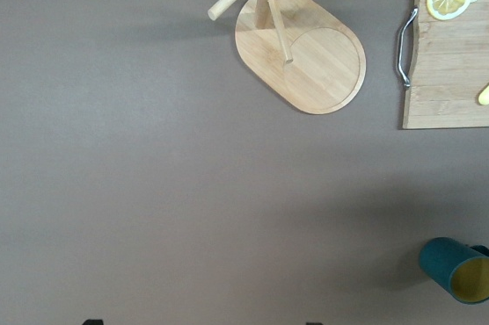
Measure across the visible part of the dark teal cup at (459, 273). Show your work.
Real size ≈ 8.5 cm
Edges: (454, 297), (466, 246)
Apparent size = √((466 - 454)² + (297 - 246)²) = 52 px
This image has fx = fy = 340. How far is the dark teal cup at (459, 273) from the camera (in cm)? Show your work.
Distance = focal length · real size / apparent size = 340 · 8.5 / 52 = 55.6 cm
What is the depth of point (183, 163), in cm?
57.8
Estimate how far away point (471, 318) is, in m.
0.643
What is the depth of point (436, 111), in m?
0.533
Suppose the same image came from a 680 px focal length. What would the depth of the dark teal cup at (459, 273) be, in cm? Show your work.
Distance = focal length · real size / apparent size = 680 · 8.5 / 52 = 111.2 cm
